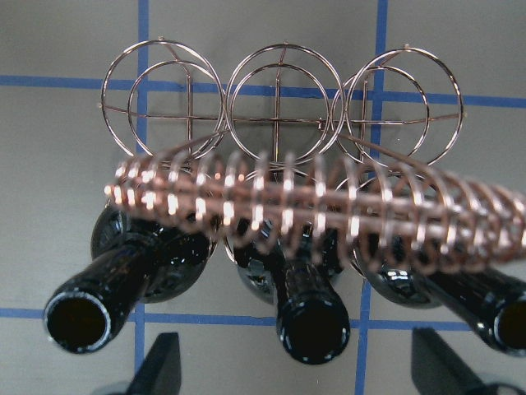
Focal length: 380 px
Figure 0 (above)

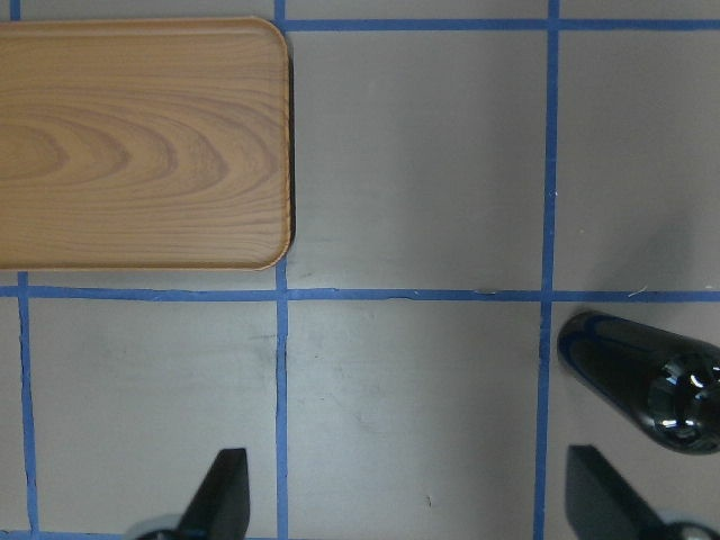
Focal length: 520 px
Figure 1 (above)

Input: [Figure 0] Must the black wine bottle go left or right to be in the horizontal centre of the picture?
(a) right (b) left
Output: a
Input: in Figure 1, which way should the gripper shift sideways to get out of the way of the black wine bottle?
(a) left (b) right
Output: a
